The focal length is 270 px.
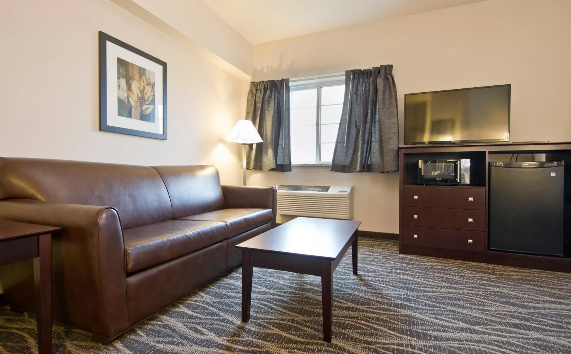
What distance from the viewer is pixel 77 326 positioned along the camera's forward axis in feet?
4.11

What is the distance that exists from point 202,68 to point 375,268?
2.75 metres

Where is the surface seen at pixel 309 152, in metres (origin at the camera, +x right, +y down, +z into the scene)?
(0.32, -0.33, 3.68)

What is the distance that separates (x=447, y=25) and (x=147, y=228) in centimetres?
351

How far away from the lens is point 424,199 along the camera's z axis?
258 cm

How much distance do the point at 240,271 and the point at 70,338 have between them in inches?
43.4

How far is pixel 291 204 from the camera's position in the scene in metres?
3.46

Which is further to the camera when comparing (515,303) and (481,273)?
(481,273)

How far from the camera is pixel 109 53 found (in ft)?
6.89

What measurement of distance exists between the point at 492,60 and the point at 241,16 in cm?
274

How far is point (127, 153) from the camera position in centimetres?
229

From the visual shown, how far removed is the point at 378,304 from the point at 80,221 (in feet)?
5.24

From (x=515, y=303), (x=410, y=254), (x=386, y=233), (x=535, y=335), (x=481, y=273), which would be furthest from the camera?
(x=386, y=233)

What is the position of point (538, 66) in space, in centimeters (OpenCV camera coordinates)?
(247, -108, 268)

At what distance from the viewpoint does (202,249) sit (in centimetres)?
176

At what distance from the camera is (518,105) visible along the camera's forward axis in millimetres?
2732

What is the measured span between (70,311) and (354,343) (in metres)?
1.31

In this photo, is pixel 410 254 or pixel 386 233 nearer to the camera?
pixel 410 254

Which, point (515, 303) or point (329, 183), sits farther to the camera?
point (329, 183)

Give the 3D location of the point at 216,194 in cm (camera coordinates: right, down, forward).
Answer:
(-69, 18, 276)

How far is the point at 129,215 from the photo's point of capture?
1.84m

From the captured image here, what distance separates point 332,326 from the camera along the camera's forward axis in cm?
137

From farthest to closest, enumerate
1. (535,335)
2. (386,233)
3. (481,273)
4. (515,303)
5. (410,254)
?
(386,233)
(410,254)
(481,273)
(515,303)
(535,335)
